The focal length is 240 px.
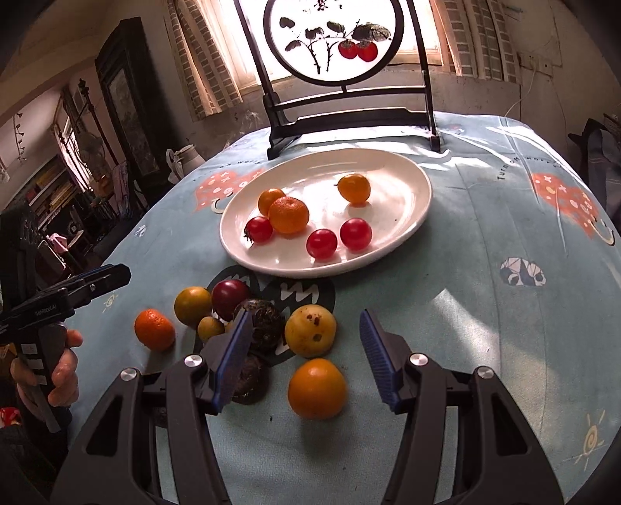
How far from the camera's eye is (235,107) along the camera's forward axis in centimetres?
112.8

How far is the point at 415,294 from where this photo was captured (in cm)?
17.9

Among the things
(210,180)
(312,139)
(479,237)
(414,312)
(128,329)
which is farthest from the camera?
(312,139)

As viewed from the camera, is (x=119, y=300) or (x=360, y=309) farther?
(x=119, y=300)

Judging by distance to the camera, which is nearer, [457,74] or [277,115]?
[277,115]

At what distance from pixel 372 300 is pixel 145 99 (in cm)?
173.3

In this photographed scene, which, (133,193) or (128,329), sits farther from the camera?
(133,193)

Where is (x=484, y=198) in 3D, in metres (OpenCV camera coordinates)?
(0.213, -0.067, 0.225)

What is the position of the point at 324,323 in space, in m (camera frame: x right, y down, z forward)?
(0.012, 0.048, 0.159)

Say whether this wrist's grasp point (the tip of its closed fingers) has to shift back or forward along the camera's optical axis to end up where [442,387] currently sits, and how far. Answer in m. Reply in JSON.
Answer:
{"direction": "back", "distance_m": 0.070}

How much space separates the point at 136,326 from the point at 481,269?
0.328 m

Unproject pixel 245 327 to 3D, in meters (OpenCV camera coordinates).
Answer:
(-0.030, 0.035, 0.108)

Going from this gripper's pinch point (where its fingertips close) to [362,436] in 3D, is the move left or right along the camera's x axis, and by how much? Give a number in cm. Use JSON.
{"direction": "right", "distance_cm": 3.4}

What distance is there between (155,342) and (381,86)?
1.149 meters

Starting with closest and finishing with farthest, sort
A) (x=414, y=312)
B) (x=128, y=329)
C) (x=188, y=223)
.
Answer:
(x=414, y=312), (x=128, y=329), (x=188, y=223)

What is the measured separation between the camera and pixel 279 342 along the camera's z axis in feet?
0.621

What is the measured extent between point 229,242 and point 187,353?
0.125 m

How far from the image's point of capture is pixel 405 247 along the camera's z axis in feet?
0.713

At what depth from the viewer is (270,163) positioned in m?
0.446

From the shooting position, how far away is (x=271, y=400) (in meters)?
0.152

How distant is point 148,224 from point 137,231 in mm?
34

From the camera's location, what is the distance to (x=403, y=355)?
0.268 feet

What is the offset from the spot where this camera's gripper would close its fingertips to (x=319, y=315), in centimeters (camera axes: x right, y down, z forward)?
(0.7, 0.6, 3.2)

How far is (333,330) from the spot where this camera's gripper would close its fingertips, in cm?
4.2

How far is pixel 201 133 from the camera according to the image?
1324 mm

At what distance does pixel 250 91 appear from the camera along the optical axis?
3.376 feet

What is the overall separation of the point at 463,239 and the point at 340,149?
9.28 inches
